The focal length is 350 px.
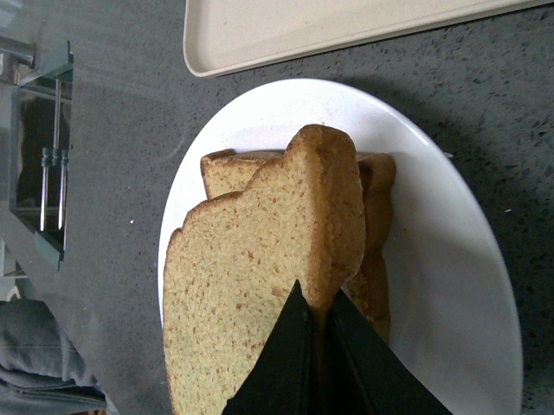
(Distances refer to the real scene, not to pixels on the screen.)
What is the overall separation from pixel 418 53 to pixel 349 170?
0.290ft

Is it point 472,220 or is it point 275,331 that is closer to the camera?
point 275,331

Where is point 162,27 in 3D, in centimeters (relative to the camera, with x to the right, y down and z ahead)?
(-10.4, -16.8, 31.1)

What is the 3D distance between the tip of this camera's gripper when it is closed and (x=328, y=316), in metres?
0.020

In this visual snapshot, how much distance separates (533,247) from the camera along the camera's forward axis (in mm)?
119

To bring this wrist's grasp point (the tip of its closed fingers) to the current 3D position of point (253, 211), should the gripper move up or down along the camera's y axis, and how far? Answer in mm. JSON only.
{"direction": "up", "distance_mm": 23}

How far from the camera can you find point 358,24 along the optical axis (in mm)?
161

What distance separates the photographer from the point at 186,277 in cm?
16.5

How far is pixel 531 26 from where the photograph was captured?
11.7 centimetres

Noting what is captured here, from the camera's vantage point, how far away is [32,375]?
679 mm

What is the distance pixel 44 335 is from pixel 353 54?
792 millimetres

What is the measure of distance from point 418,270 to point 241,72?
0.173m

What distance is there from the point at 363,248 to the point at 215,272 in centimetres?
7.3

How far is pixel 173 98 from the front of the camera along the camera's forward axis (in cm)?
30.0

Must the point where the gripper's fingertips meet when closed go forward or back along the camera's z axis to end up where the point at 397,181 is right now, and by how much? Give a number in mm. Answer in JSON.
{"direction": "forward", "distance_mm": 30}

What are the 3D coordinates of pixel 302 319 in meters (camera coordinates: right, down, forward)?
(0.006, 0.025, 0.078)

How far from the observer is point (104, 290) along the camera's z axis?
425 millimetres

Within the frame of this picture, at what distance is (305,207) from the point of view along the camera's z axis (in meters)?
0.090

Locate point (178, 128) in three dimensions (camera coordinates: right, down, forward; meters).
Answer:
(-0.084, -0.071, 0.294)

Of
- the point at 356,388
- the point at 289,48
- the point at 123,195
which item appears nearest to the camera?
the point at 356,388

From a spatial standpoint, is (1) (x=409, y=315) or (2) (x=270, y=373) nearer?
(2) (x=270, y=373)

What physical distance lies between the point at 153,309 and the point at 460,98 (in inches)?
12.01

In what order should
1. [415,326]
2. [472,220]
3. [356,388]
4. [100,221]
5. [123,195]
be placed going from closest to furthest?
[356,388] → [472,220] → [415,326] → [123,195] → [100,221]

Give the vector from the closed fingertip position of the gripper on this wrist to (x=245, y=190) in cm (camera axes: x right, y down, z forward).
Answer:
(-1.9, -3.0, 2.3)

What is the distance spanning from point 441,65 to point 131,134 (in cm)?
31.9

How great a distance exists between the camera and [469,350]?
4.53 inches

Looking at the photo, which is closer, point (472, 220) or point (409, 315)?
point (472, 220)
